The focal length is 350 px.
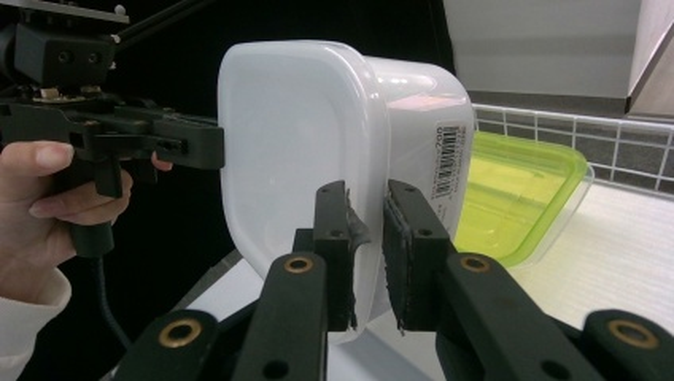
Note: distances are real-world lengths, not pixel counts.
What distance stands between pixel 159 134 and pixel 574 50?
2.175m

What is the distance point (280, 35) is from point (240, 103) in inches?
43.51

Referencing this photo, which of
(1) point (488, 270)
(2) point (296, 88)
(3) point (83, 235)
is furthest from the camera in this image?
(3) point (83, 235)

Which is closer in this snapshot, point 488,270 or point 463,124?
point 488,270

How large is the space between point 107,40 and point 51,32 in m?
0.027

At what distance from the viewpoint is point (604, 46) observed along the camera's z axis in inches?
66.48

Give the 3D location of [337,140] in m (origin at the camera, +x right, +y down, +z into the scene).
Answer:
(0.001, -0.018, 0.122)

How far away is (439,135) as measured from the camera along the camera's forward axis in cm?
14.4

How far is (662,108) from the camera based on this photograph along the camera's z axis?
1.814 m

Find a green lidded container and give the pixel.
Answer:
(515, 194)

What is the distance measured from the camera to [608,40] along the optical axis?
1.662 metres

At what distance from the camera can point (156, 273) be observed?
1097mm

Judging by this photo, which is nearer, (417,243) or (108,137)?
(417,243)

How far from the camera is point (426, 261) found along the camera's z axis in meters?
0.075

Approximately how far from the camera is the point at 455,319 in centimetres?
7.0

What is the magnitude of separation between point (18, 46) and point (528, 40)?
85.43 inches

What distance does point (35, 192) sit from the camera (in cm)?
19.9

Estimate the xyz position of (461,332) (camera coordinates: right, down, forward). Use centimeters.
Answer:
(2.5, 2.8, 6.8)
